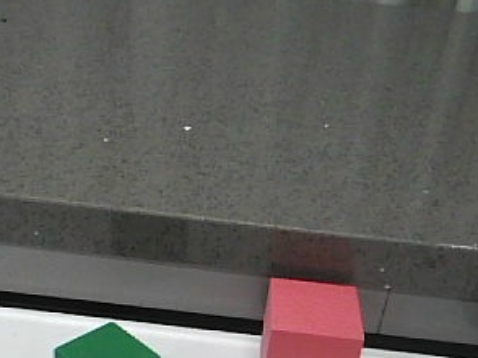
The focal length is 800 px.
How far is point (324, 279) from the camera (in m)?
0.565
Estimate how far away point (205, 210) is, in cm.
55.8
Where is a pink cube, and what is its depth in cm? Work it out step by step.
Location: (314, 319)
Opposite edges: (263, 337), (362, 349)
Size in the image = sqrt((362 - 263)**2 + (349 - 337)**2) = 100 px
True size ~ 6.2 cm
Distance = focal length * true size / size in the image = 800 * 6.2 / 100 = 49.6 cm
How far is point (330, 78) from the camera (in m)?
0.798
